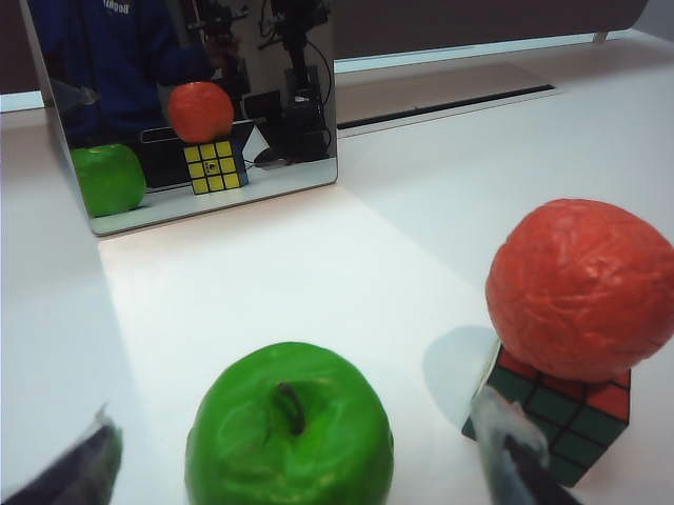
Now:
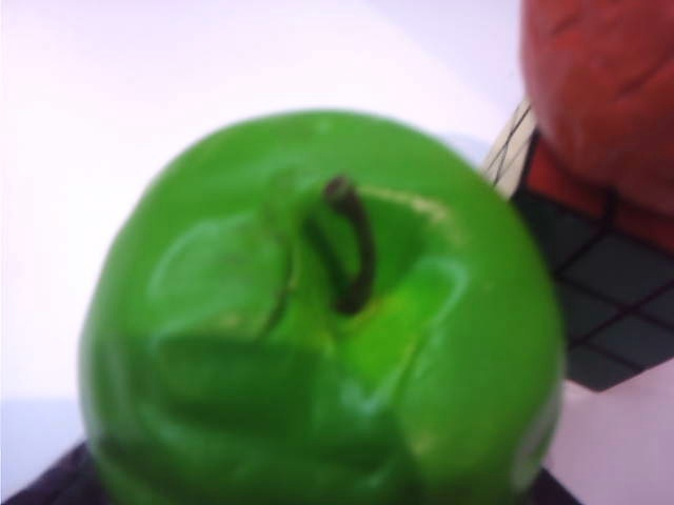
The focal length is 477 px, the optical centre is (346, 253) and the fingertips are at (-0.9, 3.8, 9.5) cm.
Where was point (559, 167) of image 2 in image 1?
[513, 355]
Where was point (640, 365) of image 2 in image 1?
[585, 465]
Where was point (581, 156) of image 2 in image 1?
[514, 352]
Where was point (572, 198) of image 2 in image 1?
[519, 370]
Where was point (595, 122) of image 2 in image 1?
[511, 336]
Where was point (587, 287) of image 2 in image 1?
[540, 415]
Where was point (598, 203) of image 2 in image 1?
[532, 373]
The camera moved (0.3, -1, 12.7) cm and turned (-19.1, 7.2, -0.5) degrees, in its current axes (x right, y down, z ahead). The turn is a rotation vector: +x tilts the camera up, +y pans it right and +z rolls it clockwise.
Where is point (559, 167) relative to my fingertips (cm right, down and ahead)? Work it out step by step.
Match in image 1: (513, 355)
Lens distortion: small
With the camera's turn undone = (513, 355) rotated by (19.1, -7.2, 0.5) degrees = (446, 194)
Parallax in x = 446 − 559 = -113 px
Pixels from centre = 446 − 346 = 100 px
Depth = (focal length × move right − pixels from centre × move ahead) ÷ parallax = (477 × 0.3 − 100 × 12.7) ÷ (-113) = (143.1 − 1270) ÷ (-113) = -1126.9 ÷ (-113) = 10.0 cm
Right of the camera = (x − centre x) × depth ÷ focal length = (559 − 346) × 10.0 ÷ 477 = 4.5 cm
Down from the camera = (y − centre y) × depth ÷ focal length = (167 − 253) × 10.0 ÷ 477 = -1.8 cm
Offset = (right, down, depth) − fingertips = (4.5, -1.8, 10.0) − (-0.9, 3.8, 9.5) = (5.4, -5.6, 0.5) cm
Between the fingers? no
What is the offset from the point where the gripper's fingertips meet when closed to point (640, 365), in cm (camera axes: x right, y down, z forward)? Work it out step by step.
Match in image 1: (585, 465)
Lens distortion: small
With the camera's turn undone = (585, 465) rotated by (19.1, -7.2, 0.5) degrees = (497, 289)
Parallax in x = 497 − 640 = -143 px
Pixels from centre = 497 − 346 = 151 px
Depth = (focal length × move right − pixels from centre × move ahead) ÷ parallax = (477 × 0.3 − 151 × 12.7) ÷ (-143) = (143.1 − 1917.7) ÷ (-143) = -1774.6 ÷ (-143) = 12.4 cm
Right of the camera = (x − centre x) × depth ÷ focal length = (640 − 346) × 12.4 ÷ 477 = 7.6 cm
Down from the camera = (y − centre y) × depth ÷ focal length = (365 − 253) × 12.4 ÷ 477 = 2.9 cm
Offset = (right, down, depth) − fingertips = (7.6, 2.9, 12.4) − (-0.9, 3.8, 9.5) = (8.5, -0.9, 2.9) cm
Between the fingers? no
